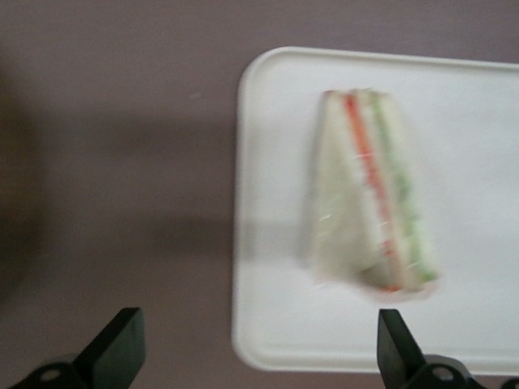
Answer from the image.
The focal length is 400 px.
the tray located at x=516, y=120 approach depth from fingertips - 164 millimeters
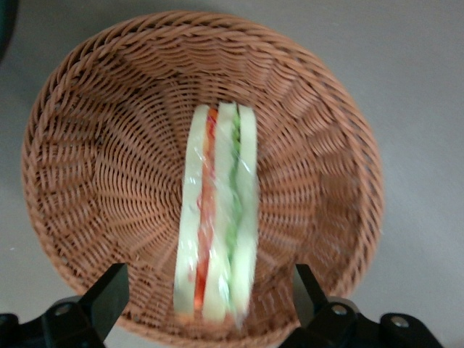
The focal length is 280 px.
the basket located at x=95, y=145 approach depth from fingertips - 116 millimeters
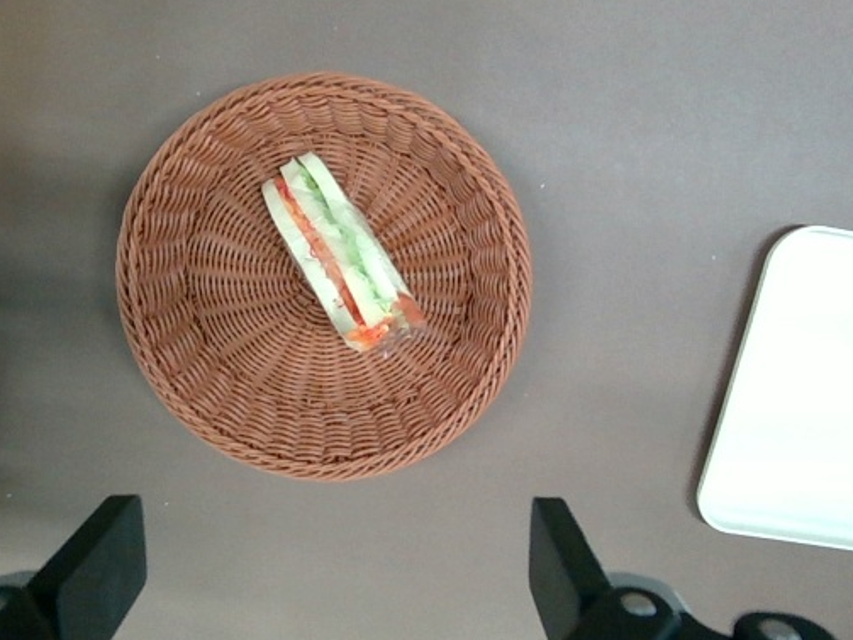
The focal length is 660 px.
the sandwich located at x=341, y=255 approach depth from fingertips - 264 millimeters
